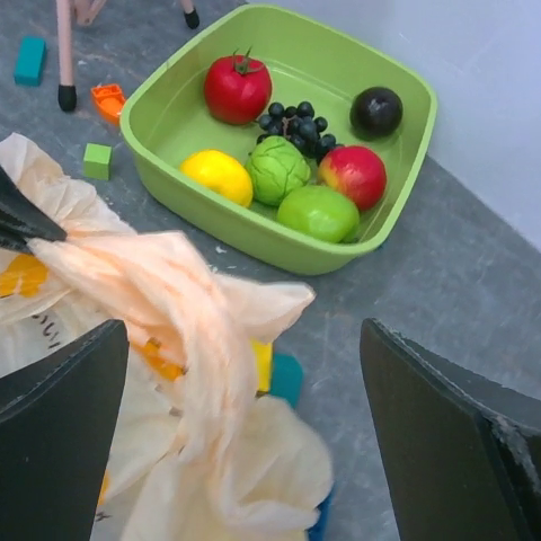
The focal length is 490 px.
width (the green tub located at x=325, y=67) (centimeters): 28.0
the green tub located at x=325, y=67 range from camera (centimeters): 64.6
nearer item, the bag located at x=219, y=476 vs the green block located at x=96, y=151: bag
